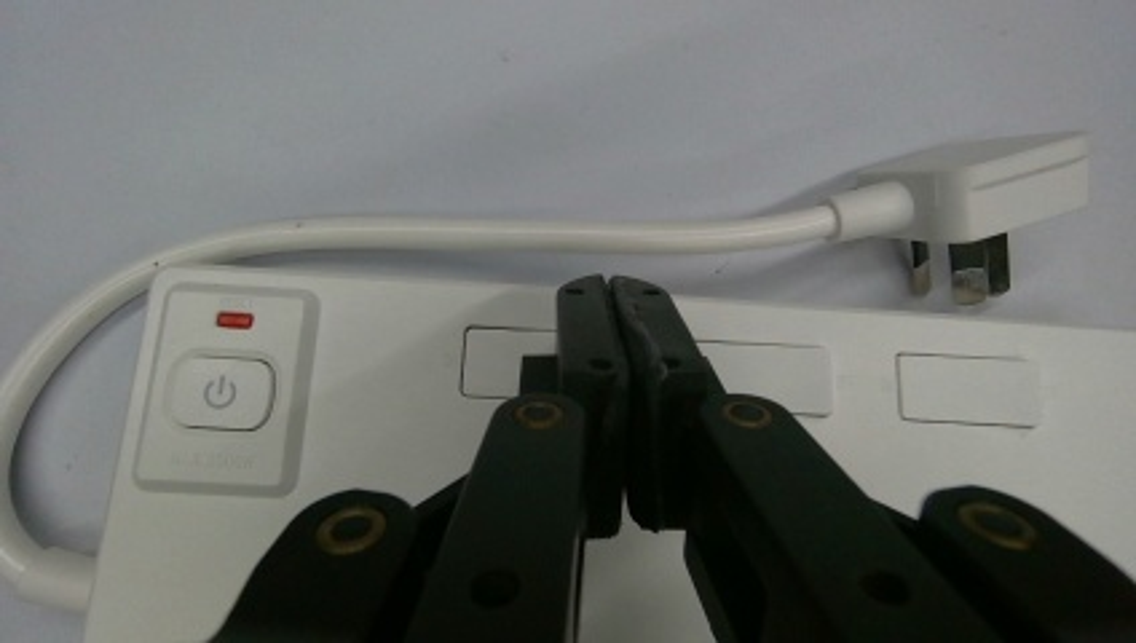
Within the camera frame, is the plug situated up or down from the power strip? Up
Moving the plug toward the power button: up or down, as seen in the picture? Down
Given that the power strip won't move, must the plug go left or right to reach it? Left
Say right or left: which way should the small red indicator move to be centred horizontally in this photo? Right
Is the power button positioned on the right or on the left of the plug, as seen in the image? Left
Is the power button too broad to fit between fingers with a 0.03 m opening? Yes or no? No
